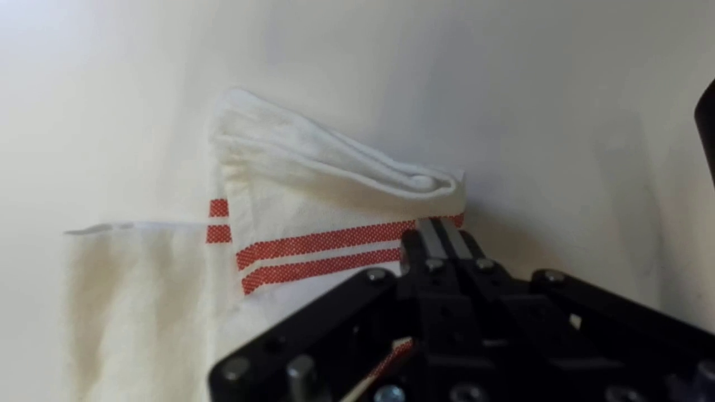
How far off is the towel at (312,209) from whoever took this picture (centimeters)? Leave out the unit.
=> 22.6
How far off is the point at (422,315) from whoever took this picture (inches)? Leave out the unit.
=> 3.9
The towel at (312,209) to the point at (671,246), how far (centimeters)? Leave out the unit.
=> 22.5
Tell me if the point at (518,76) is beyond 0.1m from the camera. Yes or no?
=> Yes
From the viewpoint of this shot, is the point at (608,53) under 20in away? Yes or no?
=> Yes
